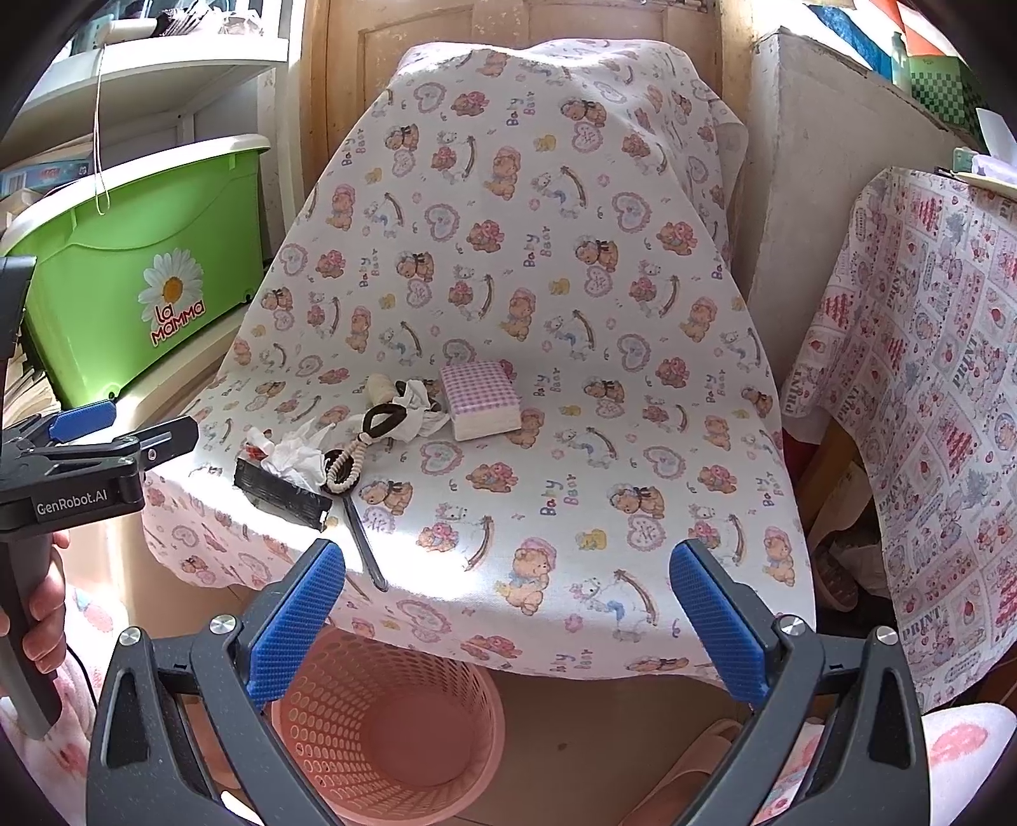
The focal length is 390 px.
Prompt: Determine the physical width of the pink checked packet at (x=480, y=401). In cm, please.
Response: roughly 5.2cm

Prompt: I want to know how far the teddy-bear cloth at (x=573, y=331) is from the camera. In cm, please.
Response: Close to 35.0cm.

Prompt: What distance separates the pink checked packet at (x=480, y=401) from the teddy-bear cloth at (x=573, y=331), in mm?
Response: It's about 125mm.

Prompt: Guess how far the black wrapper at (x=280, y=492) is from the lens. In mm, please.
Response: That's 232mm.

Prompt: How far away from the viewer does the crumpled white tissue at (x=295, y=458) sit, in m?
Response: The depth is 0.247m.

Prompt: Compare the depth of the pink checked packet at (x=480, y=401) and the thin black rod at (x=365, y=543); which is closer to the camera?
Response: The thin black rod, it seems.

